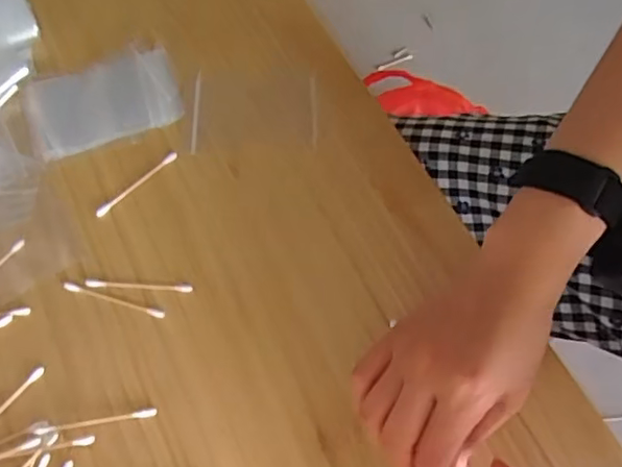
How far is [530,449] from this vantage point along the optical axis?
1.185ft

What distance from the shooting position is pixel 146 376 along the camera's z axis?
1.271 feet

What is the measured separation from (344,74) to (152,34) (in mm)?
167

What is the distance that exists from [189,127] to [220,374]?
0.20m

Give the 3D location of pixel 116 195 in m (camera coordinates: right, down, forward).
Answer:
(-0.142, -0.028, 0.446)

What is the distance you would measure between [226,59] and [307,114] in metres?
0.08

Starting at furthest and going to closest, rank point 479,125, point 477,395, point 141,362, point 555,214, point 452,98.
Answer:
point 452,98, point 479,125, point 141,362, point 555,214, point 477,395

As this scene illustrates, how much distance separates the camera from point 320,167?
0.46 metres

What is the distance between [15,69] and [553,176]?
412 millimetres

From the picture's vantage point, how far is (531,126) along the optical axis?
0.47 meters

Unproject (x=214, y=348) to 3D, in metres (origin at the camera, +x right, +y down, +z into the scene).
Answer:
(-0.062, 0.074, 0.394)

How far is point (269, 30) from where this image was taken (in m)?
0.51

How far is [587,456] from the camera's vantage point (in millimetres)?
361

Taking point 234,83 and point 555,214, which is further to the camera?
point 234,83

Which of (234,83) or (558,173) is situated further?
(234,83)

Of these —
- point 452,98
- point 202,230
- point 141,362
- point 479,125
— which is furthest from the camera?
point 452,98

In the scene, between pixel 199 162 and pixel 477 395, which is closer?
pixel 477 395

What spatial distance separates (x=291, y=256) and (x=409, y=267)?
0.08 meters

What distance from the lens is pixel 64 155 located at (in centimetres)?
46.1

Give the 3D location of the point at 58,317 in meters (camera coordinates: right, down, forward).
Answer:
(-0.167, 0.056, 0.406)

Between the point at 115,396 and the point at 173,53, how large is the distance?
0.28 meters

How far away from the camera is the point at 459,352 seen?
0.32 m

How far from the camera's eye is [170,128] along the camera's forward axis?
0.47 m
